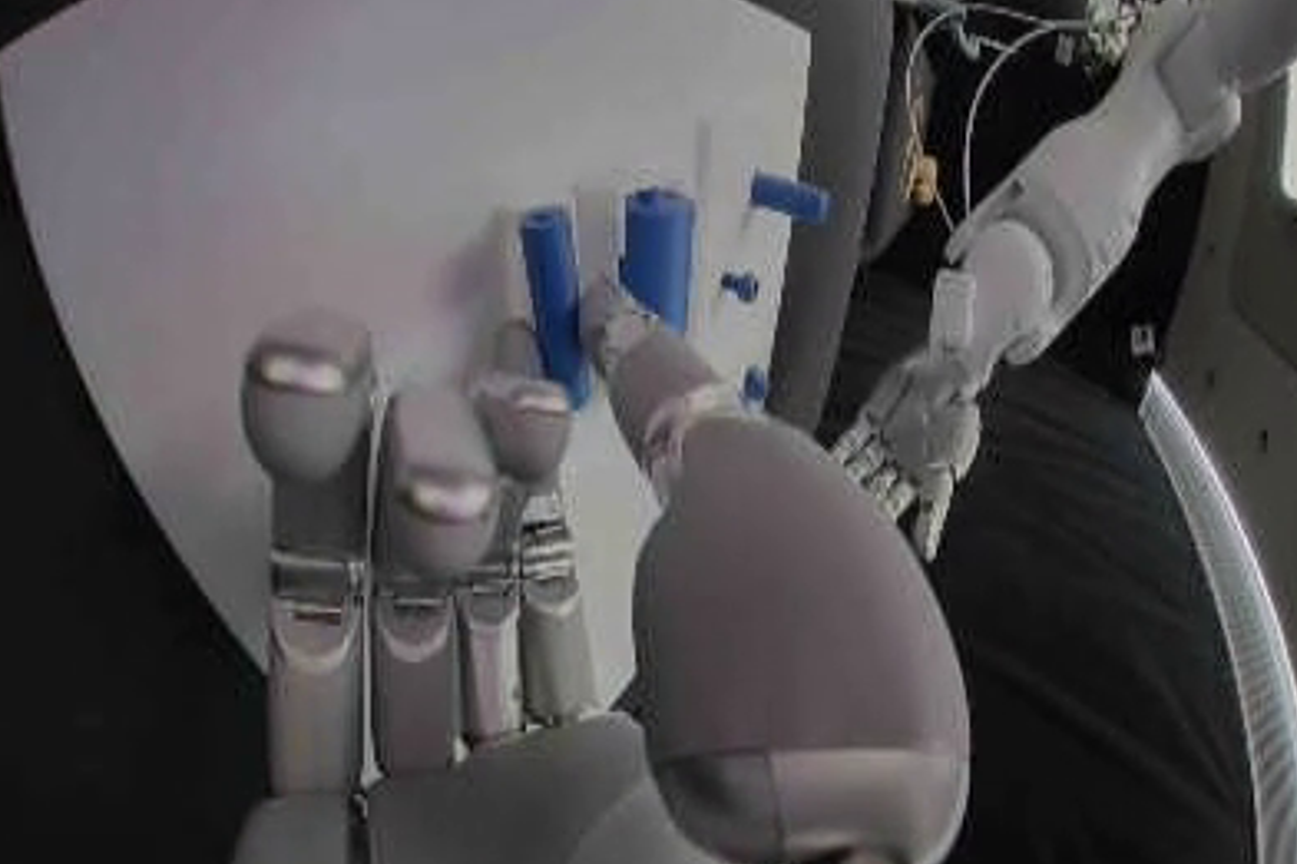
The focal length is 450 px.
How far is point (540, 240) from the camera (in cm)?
12.2
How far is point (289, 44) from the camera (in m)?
0.067
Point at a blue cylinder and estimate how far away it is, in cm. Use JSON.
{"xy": [656, 240], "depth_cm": 14.6}
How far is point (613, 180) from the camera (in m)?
0.158
